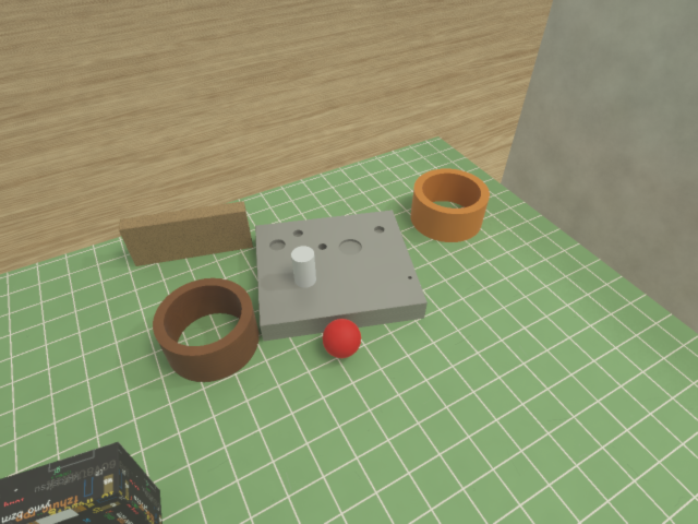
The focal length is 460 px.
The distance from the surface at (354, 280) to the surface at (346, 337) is 3 inches.
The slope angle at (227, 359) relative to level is 90 degrees.
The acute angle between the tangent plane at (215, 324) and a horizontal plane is 0 degrees.
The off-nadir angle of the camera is 44 degrees.
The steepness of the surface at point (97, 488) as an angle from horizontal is 0 degrees.
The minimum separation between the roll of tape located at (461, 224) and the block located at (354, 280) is 1 inch.
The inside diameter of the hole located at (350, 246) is 1 inch.
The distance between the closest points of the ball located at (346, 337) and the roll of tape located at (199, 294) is 3 inches.
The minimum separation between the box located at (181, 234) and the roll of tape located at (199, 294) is 3 inches.
